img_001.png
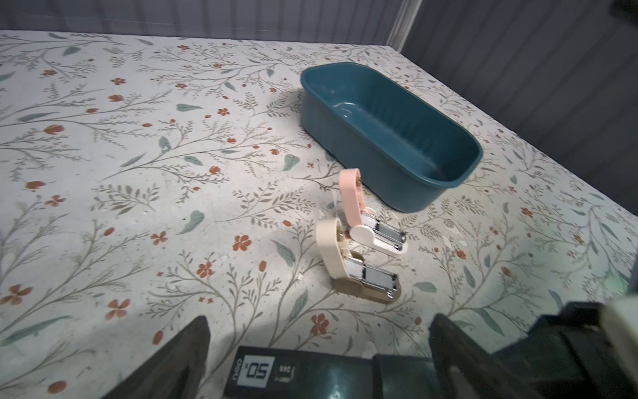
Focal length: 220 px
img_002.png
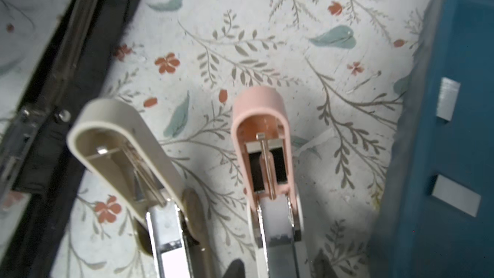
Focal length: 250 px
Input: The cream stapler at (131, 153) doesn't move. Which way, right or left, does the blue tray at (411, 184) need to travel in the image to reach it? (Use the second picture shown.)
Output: left
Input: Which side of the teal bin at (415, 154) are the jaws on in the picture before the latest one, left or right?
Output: left
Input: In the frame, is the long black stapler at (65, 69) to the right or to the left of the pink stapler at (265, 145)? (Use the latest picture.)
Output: left
